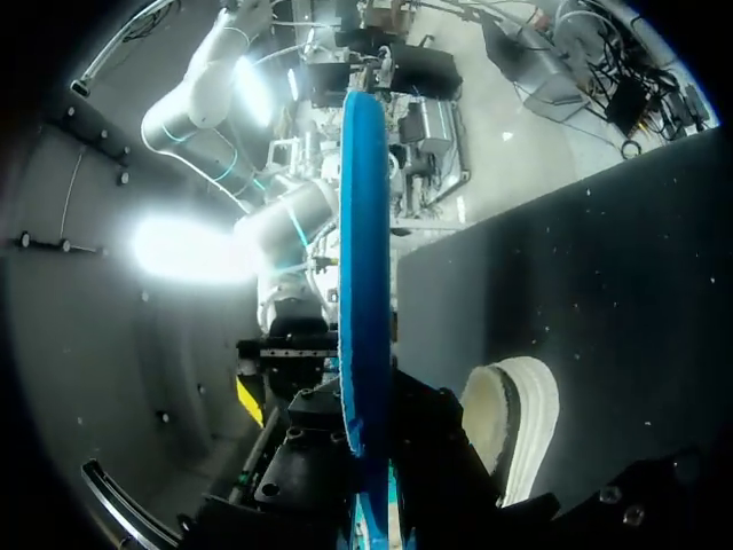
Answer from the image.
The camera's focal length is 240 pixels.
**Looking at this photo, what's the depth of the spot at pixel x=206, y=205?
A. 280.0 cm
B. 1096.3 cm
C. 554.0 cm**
A.

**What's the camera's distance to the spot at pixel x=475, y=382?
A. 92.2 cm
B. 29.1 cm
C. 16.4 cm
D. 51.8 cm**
C.

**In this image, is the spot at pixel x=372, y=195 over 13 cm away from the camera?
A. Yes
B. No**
B.

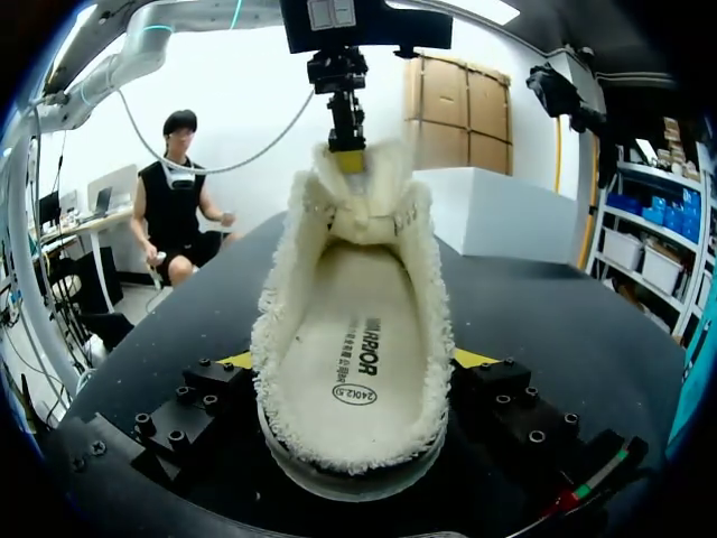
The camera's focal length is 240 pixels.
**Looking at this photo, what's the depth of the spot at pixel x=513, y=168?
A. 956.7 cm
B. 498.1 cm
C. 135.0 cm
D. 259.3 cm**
C.

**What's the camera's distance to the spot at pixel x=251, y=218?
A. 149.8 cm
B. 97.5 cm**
A.

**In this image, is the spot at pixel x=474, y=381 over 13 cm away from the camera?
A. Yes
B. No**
B.

